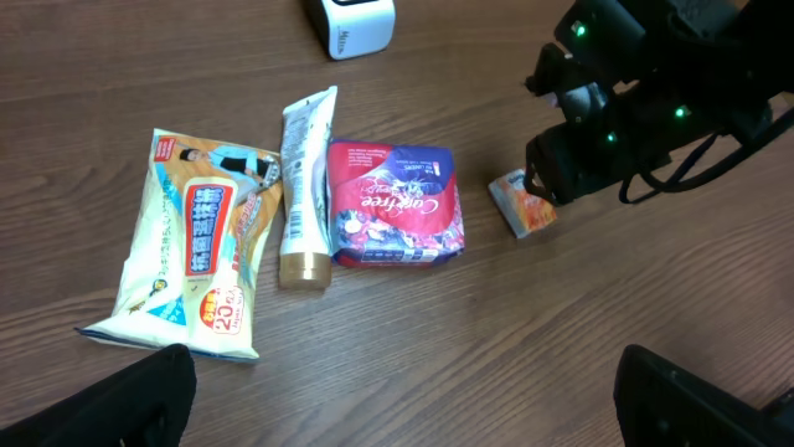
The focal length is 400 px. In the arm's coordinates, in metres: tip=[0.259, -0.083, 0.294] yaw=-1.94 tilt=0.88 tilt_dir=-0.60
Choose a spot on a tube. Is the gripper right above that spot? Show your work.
Tube: at (304, 271)
Where the gripper would land: (306, 385)
Gap right in the image ≈ -0.014 m
Gap up in the image ≈ 0.093 m
Image right, in the arm's axes = (cos(yaw), sin(yaw)) = (cos(-1.94), sin(-1.94)) = (-0.361, -0.933)
Image up, in the arm's axes = (-sin(yaw), cos(yaw)) = (0.933, -0.361)
Move = gap right × image right + gap up × image up = -0.014 × (-0.361, -0.933) + 0.093 × (0.933, -0.361) = (0.092, -0.021) m
New position = tip + move = (0.259, -0.083) + (0.092, -0.021) = (0.351, -0.104) m
Length of the move = √(0.092² + (-0.021)²) = 0.094 m
Lined up (within 0.02 m)? 0.094 ≥ 0.02, so no
